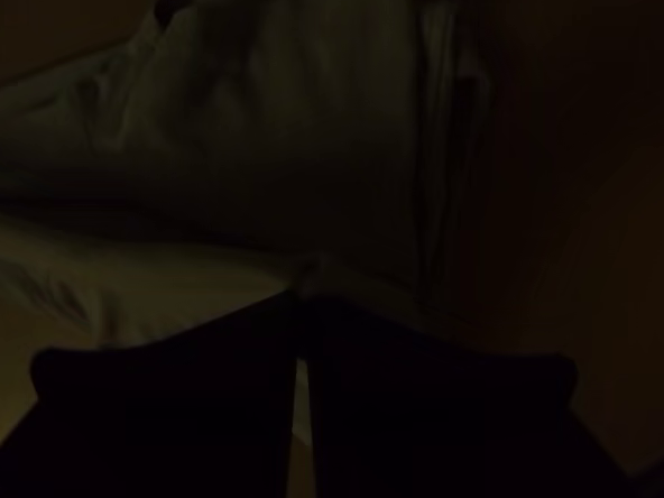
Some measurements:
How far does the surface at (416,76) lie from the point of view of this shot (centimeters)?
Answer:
14.2 cm
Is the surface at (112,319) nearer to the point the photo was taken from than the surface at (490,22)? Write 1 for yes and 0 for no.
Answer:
0
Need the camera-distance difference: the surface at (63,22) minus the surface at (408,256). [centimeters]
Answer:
4.6 cm
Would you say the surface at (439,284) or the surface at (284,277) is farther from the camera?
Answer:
The surface at (439,284)
